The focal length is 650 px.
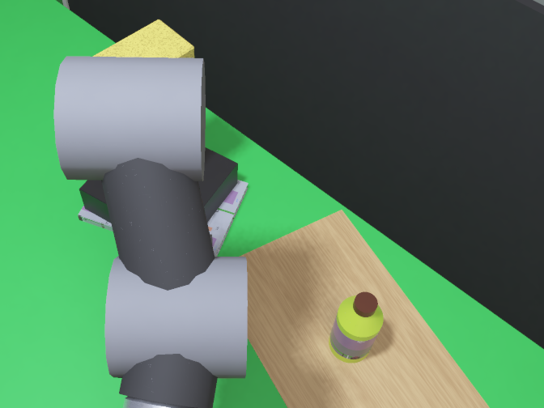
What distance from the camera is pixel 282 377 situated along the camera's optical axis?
916 mm

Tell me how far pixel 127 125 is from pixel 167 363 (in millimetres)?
187

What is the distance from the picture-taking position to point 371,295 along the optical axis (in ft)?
2.783

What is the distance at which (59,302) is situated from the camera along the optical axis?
0.959m

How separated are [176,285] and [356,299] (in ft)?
1.256

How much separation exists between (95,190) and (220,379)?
0.342 meters

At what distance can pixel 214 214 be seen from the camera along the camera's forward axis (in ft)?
3.438

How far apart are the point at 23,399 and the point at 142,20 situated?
128.0cm

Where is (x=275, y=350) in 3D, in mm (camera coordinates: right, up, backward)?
(5, -211, -938)

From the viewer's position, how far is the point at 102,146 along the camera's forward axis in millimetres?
493

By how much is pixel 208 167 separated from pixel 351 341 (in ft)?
1.162

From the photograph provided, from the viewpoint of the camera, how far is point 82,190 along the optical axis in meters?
0.991

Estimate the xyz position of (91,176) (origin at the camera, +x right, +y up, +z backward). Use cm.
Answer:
(-14.6, 2.2, -52.2)

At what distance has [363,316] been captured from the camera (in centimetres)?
84.3

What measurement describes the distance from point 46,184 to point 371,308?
0.583 meters

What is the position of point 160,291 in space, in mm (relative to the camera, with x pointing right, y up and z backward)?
(-88, -69, -511)

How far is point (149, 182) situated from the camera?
0.505 meters

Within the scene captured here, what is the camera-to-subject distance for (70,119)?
0.485 m
